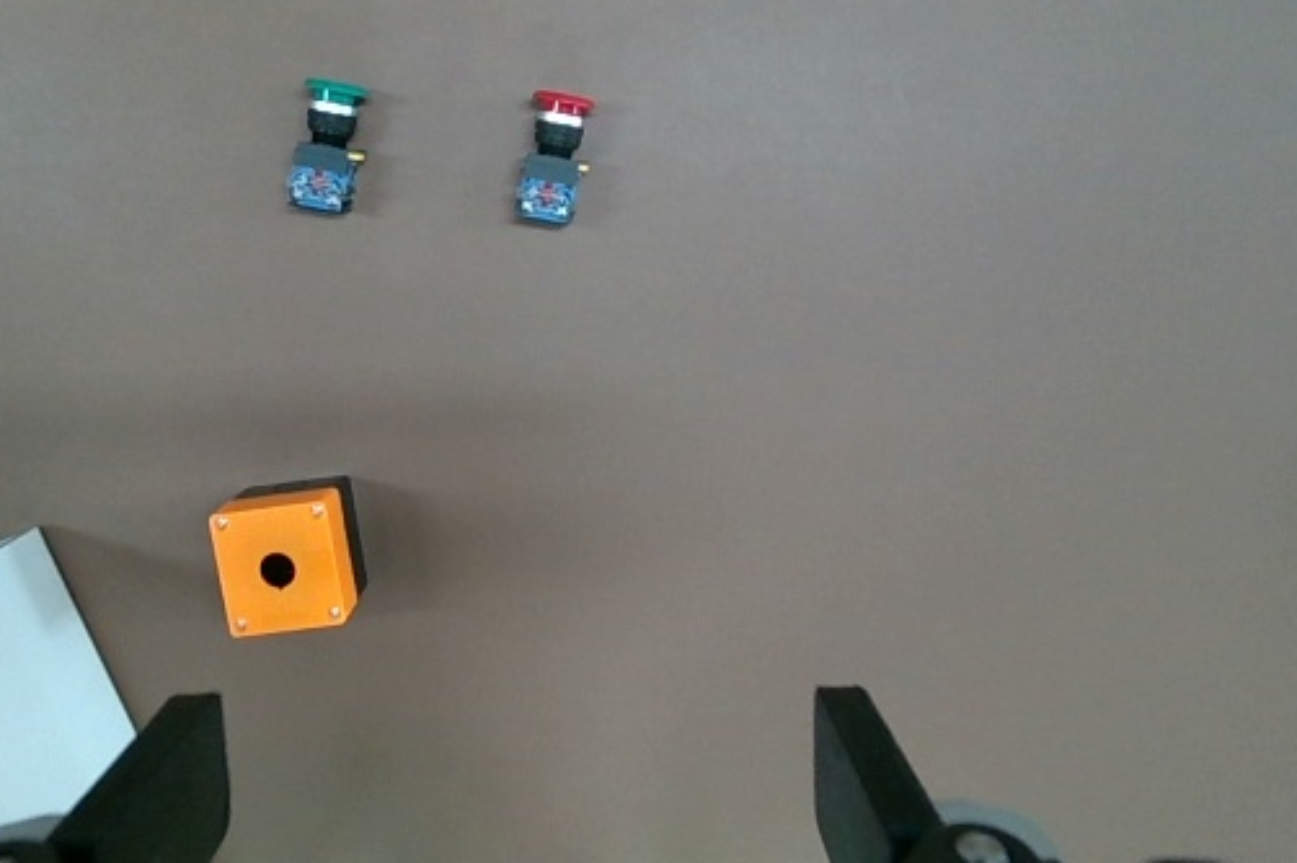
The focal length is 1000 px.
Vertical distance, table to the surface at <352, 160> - 20 mm
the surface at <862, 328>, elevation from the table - 0 mm
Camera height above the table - 637 mm
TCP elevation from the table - 483 mm
